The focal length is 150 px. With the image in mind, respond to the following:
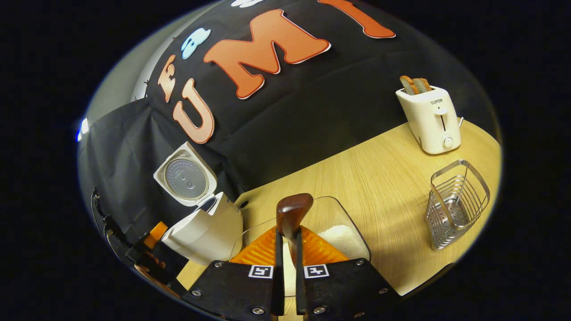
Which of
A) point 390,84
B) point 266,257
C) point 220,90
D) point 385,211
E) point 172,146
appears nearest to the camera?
point 266,257

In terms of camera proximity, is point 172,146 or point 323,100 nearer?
point 323,100

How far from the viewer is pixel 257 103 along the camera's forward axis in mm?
439

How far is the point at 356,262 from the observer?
0.060 meters

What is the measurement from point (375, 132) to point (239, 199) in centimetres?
71.1

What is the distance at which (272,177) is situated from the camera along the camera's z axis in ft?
2.058

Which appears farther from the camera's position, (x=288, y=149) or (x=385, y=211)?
(x=288, y=149)

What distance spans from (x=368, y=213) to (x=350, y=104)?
0.361 meters

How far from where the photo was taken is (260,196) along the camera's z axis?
0.600 metres

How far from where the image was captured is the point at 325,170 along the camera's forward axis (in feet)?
1.567

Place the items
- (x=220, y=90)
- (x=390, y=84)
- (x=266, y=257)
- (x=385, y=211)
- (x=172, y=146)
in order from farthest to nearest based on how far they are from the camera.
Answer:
(x=172, y=146) > (x=220, y=90) > (x=390, y=84) > (x=385, y=211) > (x=266, y=257)

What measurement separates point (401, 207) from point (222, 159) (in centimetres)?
70.7

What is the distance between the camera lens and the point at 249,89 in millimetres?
408

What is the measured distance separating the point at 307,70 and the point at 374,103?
241 millimetres

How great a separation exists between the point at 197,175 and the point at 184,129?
327 millimetres

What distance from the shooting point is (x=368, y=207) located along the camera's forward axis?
0.817ft

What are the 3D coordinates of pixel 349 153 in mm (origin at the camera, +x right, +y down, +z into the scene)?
(221, -43, 470)

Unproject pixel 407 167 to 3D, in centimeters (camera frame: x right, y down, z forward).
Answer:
(28.7, 1.1, 25.2)

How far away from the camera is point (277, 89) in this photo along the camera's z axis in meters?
0.399

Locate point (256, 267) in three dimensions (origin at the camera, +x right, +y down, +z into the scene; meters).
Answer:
(-0.018, 0.070, 0.063)

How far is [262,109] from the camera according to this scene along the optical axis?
452 millimetres

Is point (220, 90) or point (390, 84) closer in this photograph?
point (390, 84)

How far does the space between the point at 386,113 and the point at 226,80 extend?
1.875ft
